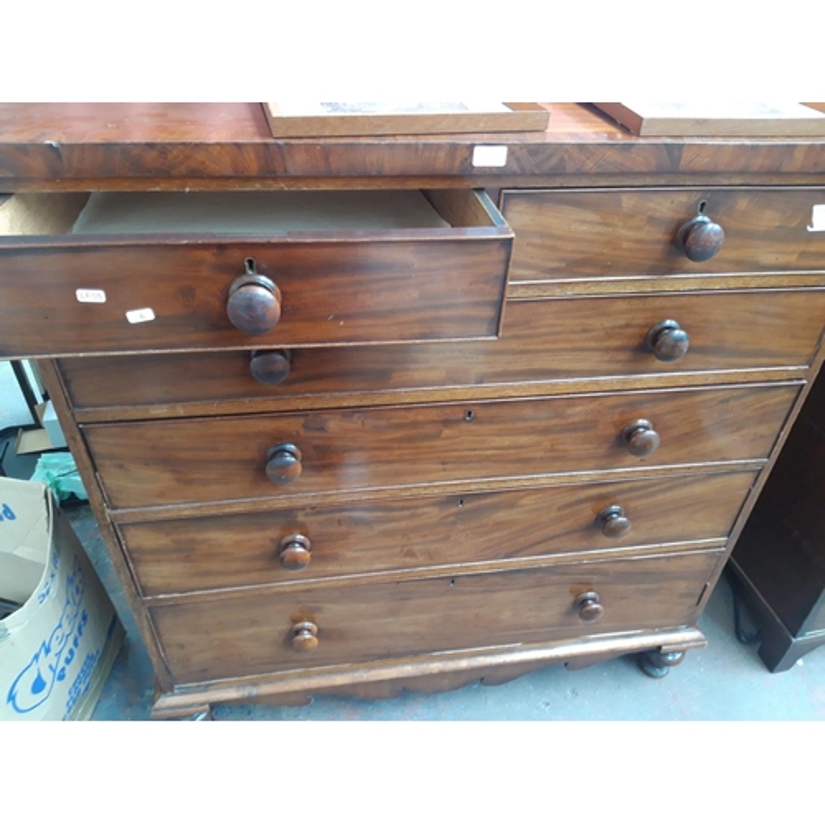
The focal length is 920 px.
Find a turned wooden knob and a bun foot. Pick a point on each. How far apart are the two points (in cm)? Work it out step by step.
Turned wooden knob: pixel (253, 302), depth ≈ 99.7 cm
Bun foot: pixel (659, 662), depth ≈ 183.0 cm
Gap in the image plane ≈ 90.3 cm
Depth gap = 183.0 − 99.7 = 83.3 cm
Distance = √(gap in the image plane² + depth gap²) = √(90.3² + 83.3²) = 122.9 cm
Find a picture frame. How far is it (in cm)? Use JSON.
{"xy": [401, 119], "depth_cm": 109.2}
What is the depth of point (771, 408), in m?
1.450
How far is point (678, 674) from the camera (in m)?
1.888
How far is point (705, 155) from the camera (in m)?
1.158
